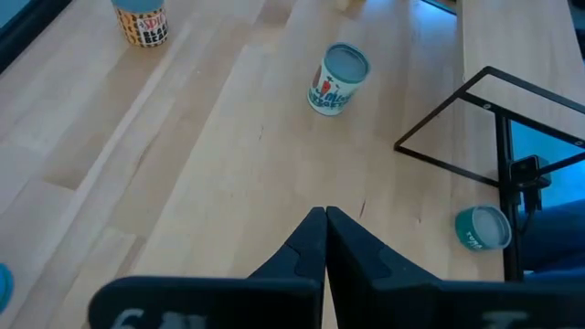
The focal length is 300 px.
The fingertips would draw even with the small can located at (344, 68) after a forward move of 32 cm.
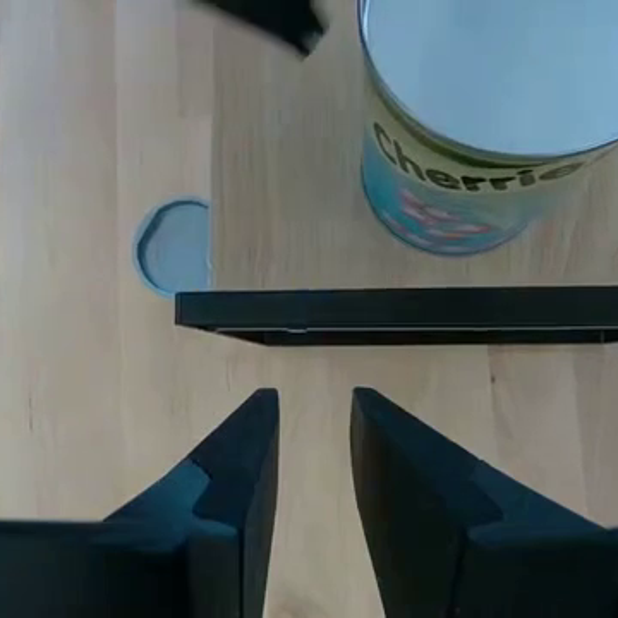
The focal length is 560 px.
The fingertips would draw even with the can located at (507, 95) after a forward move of 3 cm.
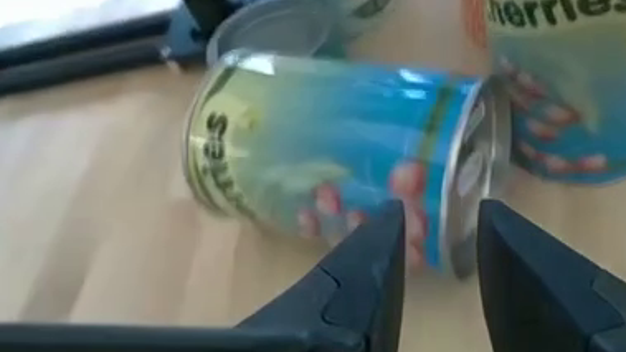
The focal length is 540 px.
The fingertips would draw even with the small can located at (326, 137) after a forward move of 6 cm.
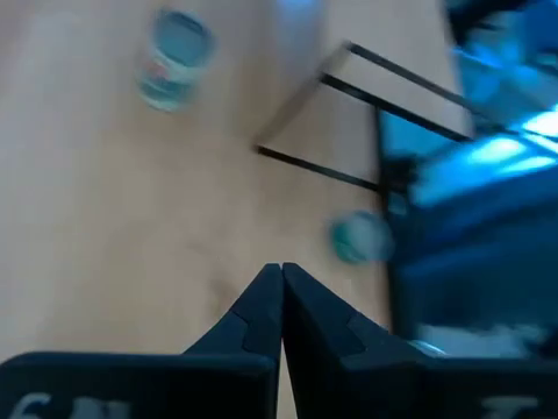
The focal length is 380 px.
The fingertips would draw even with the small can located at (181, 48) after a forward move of 31 cm.
